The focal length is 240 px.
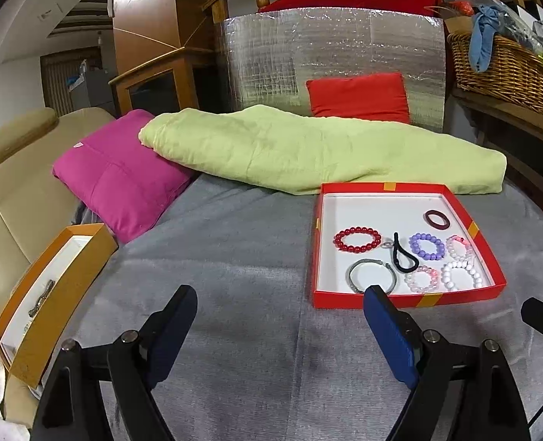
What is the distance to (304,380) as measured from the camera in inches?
7.45

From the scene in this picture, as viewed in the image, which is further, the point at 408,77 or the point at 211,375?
the point at 408,77

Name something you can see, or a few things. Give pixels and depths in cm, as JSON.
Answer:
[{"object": "silver foil panel", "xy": [332, 56], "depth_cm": 79.4}]

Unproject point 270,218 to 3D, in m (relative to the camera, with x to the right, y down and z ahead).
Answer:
(-0.002, -0.004, 0.428)

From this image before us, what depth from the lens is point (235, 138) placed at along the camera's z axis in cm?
47.6

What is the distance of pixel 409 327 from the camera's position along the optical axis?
73 mm

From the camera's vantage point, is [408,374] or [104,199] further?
[104,199]

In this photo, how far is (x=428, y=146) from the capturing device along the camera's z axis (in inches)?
17.65

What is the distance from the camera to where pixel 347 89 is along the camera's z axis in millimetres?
811

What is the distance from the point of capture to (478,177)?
374 mm

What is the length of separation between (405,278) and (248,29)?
1078mm

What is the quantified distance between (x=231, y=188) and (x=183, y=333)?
1.485 feet

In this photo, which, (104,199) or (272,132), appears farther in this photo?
(272,132)

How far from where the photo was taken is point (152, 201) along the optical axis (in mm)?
479

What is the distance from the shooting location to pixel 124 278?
1.124 ft

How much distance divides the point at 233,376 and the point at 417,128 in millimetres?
672

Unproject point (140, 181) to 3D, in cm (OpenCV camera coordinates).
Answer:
(-29.8, -9.0, 47.2)

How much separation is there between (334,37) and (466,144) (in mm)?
695
